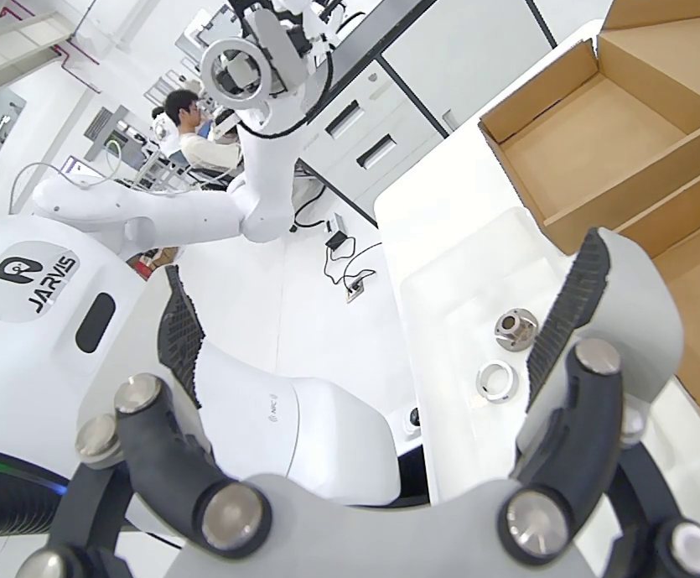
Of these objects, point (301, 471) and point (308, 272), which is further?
point (308, 272)

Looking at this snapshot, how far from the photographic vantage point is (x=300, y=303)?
282.2cm

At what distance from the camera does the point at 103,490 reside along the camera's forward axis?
3.21 inches

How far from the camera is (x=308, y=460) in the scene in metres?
0.521

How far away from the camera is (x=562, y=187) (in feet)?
1.805

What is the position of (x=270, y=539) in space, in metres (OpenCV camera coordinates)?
(-0.011, 0.034, 0.059)

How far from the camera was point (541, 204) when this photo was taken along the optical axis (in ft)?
1.861

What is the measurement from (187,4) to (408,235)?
5793 millimetres

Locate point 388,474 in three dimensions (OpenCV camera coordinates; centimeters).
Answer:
(5.1, 26.9, 60.8)

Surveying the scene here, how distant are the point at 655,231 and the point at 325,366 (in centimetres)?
196.6

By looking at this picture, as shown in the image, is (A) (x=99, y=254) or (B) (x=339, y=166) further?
(B) (x=339, y=166)

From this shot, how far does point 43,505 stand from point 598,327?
1.464 ft

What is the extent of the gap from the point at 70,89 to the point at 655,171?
7134 mm

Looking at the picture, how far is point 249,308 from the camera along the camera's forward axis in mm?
3440

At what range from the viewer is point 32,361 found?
0.337 meters

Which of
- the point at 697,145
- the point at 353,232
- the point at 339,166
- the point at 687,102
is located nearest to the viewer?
the point at 697,145

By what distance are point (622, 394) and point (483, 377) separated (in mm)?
457

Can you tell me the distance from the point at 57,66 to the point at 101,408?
7.325 metres

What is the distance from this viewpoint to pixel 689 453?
12.50 inches

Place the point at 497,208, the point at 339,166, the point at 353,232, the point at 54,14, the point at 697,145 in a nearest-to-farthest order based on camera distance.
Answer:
the point at 697,145, the point at 497,208, the point at 339,166, the point at 353,232, the point at 54,14

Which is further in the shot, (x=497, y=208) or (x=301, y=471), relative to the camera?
(x=497, y=208)

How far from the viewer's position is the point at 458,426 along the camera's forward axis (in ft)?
1.631

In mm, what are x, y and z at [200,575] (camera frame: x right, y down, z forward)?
(-19, 37, 56)
